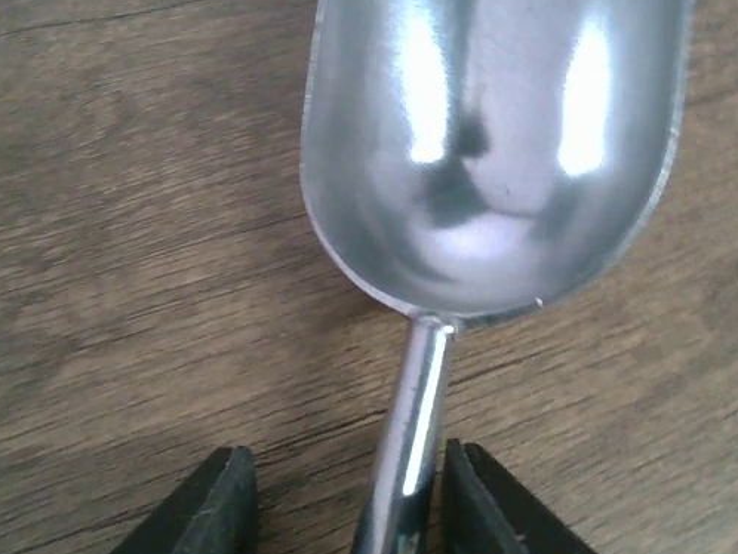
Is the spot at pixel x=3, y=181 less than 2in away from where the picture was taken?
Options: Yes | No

No

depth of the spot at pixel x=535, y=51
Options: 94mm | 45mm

94mm

